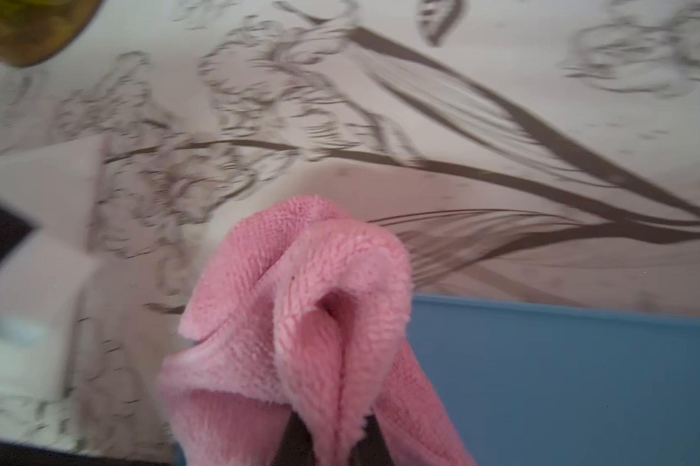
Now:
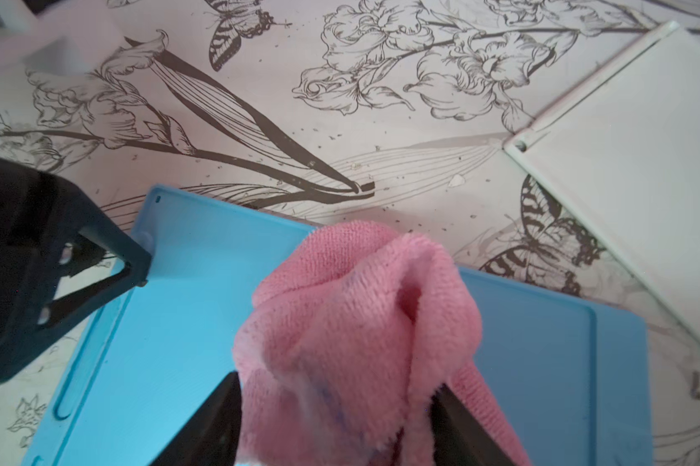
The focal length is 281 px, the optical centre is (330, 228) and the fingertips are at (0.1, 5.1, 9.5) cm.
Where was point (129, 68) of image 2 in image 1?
[315, 55]
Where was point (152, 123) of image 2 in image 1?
[358, 125]
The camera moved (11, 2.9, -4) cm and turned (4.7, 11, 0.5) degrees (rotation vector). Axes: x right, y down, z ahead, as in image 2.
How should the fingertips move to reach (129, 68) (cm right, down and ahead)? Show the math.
Match in image 1: (315, 55)
Lens distortion: small
Corrected for the turn = (315, 55) rotated by (-4.7, -11, -0.5) degrees = (260, 81)
Disparity in x = 260 - 129 = 131 px
Pixels from centre = 260 - 330 = -70 px
Depth = (focal length * move right - pixels from centre * move ahead) / disparity = (281 * 11 - (-70) * (-4)) / 131 = (3091 - 280) / 131 = 2811 / 131 = 21.5 cm
Right of the camera ~ -15.4 cm
Down from the camera ~ -11.4 cm
From the fingertips = (right, down, depth) - fingertips = (-15.4, -11.4, 21.5) - (0.1, 5.1, 9.5) = (-15.5, -16.5, 12.0) cm
Would closing now pinch that exact spot? no
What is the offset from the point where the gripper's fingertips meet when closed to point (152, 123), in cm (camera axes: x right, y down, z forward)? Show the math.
Match in image 1: (358, 125)
Lens distortion: small
Corrected for the turn = (358, 125) rotated by (-4.7, -11, -0.5) degrees = (303, 151)
Disparity in x = 303 - 152 = 151 px
Pixels from centre = 303 - 330 = -27 px
Depth = (focal length * move right - pixels from centre * move ahead) / disparity = (281 * 11 - (-27) * (-4)) / 151 = (3091 - 108) / 151 = 2983 / 151 = 19.8 cm
Right of the camera ~ -12.6 cm
Down from the camera ~ -6.9 cm
From the fingertips = (right, down, depth) - fingertips = (-12.6, -6.9, 19.8) - (0.1, 5.1, 9.5) = (-12.7, -12.0, 10.3) cm
Would closing now pinch that exact spot? no
